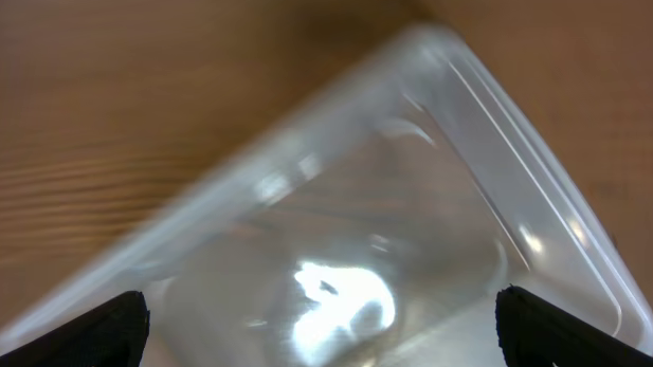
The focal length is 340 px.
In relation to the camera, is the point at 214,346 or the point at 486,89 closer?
the point at 486,89

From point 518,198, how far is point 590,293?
0.089 meters

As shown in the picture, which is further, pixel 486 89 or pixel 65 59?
pixel 65 59

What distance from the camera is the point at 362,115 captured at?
0.273m

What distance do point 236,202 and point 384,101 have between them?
0.147m

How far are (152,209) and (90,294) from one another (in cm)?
9.9

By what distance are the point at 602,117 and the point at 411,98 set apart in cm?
14.1

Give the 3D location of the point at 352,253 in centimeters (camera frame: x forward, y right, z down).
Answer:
(27.7, 2.1, 5.6)

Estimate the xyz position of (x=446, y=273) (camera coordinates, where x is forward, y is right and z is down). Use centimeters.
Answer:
(26.7, 9.4, 7.0)

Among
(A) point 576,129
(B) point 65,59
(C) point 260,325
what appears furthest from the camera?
(B) point 65,59

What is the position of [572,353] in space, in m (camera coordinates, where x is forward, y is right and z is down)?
(0.066, 0.048, 0.034)

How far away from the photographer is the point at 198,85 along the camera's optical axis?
0.292 meters

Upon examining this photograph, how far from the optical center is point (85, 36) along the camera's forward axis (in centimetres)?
30.6

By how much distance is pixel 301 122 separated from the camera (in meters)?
0.280

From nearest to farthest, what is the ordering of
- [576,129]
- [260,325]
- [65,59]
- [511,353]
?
[511,353] < [576,129] < [260,325] < [65,59]

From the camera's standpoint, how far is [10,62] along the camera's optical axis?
31.7 cm

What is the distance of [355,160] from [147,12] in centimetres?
22.1

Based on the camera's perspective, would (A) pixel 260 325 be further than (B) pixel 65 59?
No

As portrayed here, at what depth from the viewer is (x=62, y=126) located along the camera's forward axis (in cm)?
31.1

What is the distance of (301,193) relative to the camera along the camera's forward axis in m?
0.281

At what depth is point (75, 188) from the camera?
1.018 feet

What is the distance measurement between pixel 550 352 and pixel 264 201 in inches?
9.31

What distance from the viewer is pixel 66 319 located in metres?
0.314
